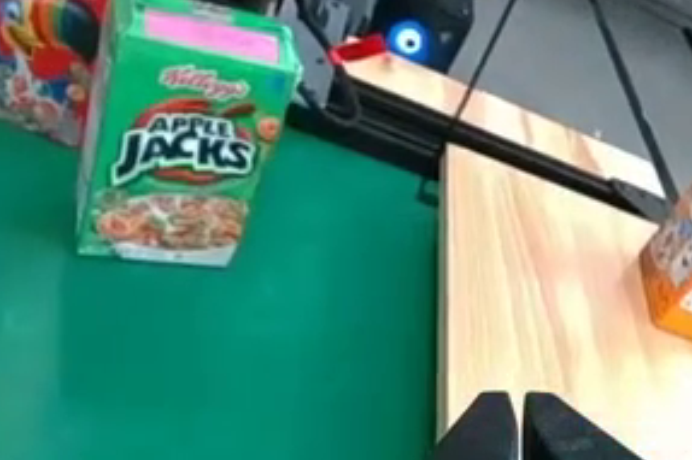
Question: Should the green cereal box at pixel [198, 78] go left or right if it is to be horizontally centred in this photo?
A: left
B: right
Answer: B

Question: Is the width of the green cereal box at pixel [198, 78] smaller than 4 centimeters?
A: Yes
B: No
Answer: B

